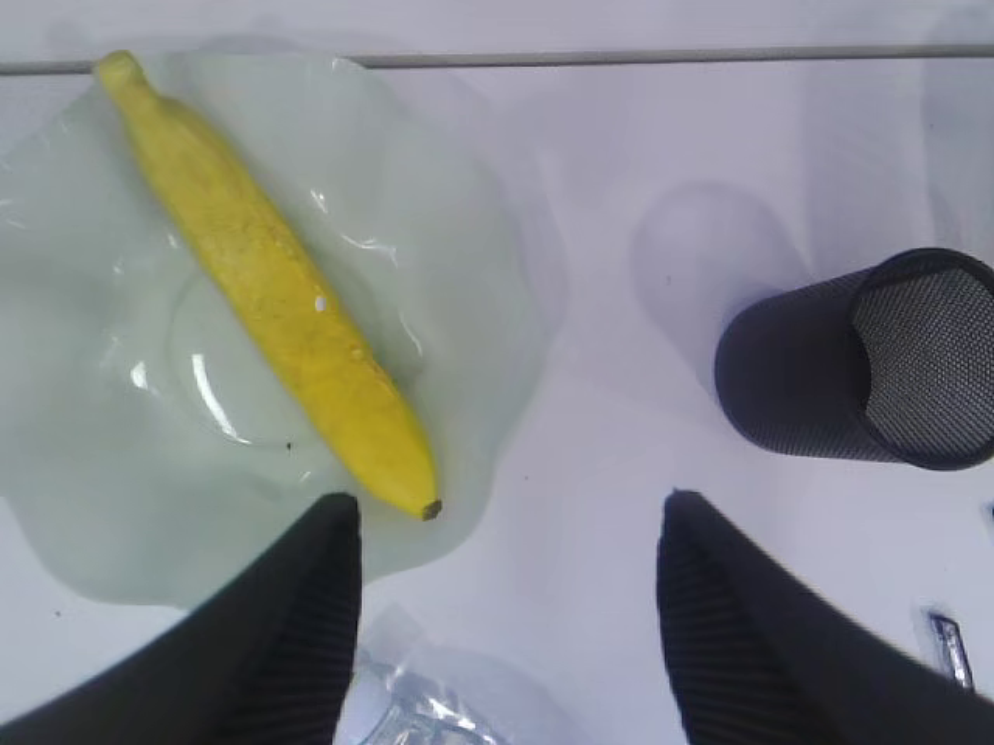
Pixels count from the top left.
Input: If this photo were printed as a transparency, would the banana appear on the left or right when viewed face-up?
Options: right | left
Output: left
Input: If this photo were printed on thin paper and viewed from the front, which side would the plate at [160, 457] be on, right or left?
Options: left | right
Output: left
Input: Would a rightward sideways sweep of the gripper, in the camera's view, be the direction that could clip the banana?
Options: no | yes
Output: no
